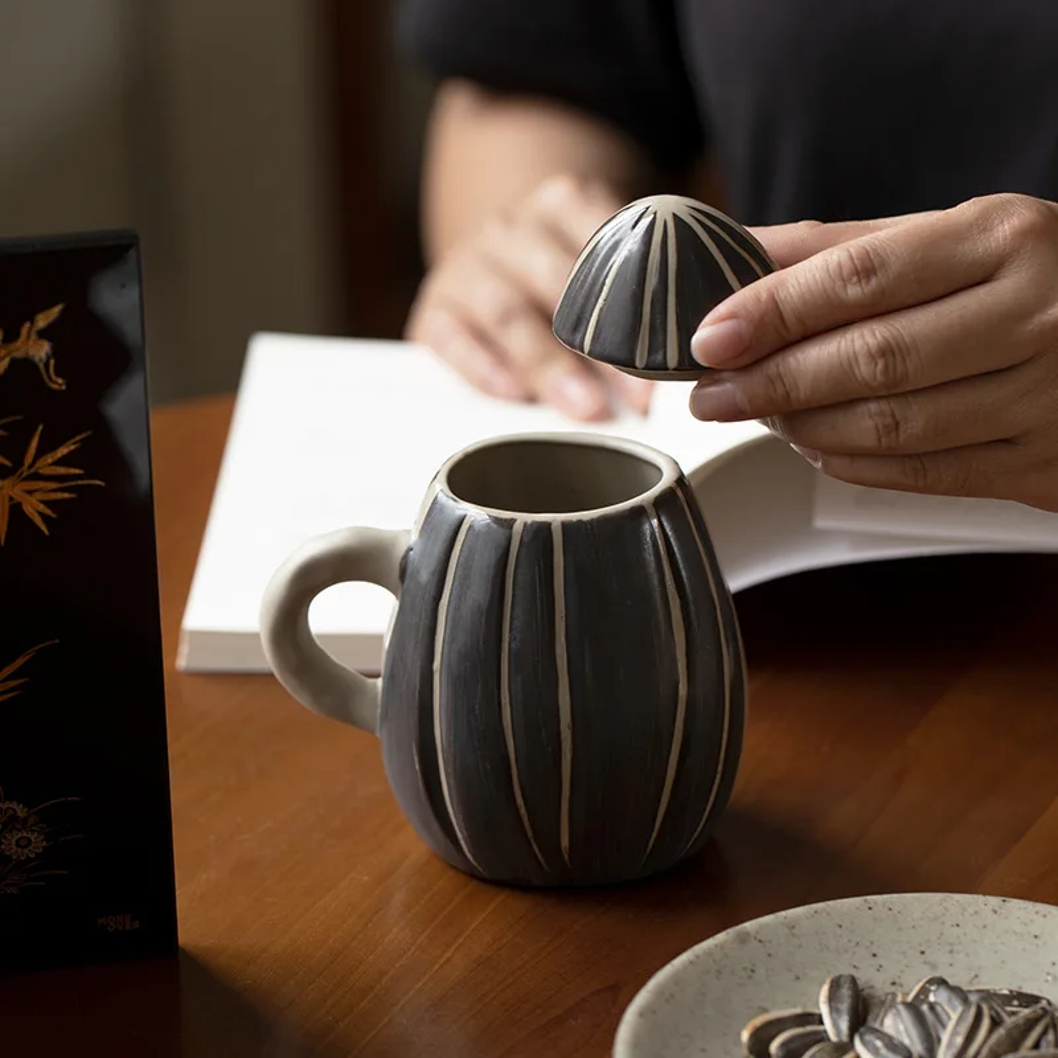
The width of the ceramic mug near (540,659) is 115 mm.
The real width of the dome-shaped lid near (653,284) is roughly 53 mm.
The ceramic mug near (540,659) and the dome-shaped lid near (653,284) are 101 mm apart.
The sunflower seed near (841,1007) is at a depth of 584 mm.
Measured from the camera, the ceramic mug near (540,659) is 636 mm away.
